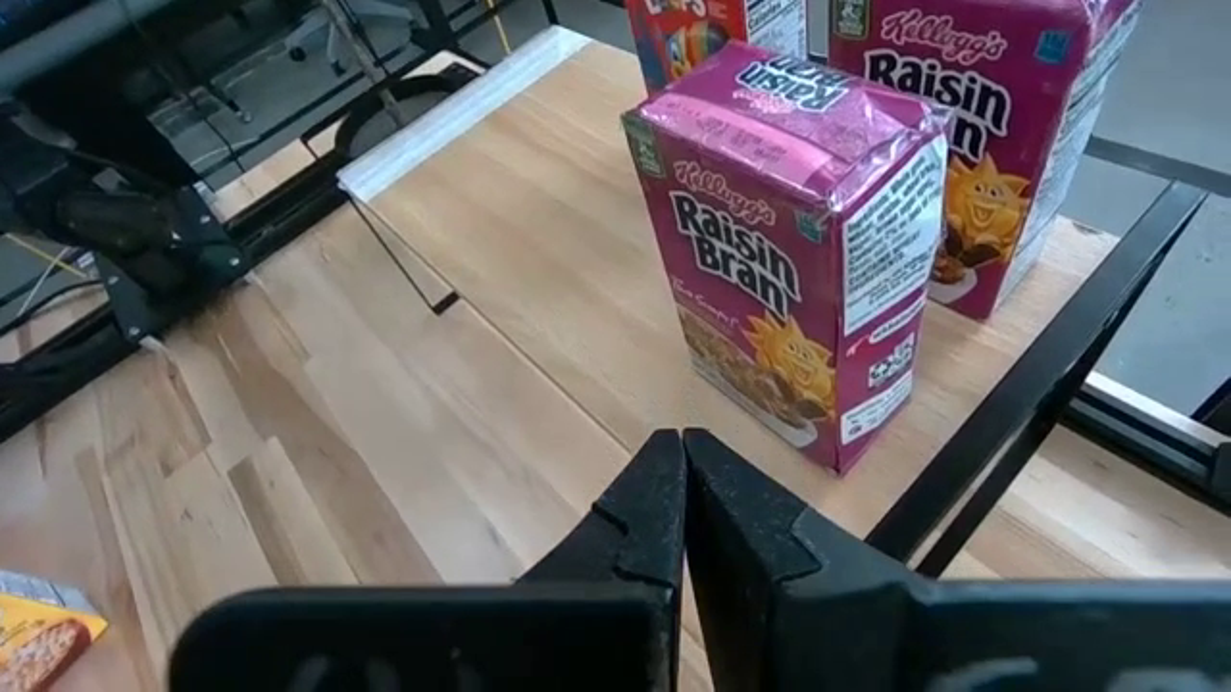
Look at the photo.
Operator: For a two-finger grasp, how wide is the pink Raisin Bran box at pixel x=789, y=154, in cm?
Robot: 7.9 cm.
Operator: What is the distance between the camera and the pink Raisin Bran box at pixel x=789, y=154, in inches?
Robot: 5.4 in.
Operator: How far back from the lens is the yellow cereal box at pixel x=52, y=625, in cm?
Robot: 39.8 cm.
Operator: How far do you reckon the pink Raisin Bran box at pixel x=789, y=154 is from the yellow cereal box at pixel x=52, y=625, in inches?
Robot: 20.9 in.
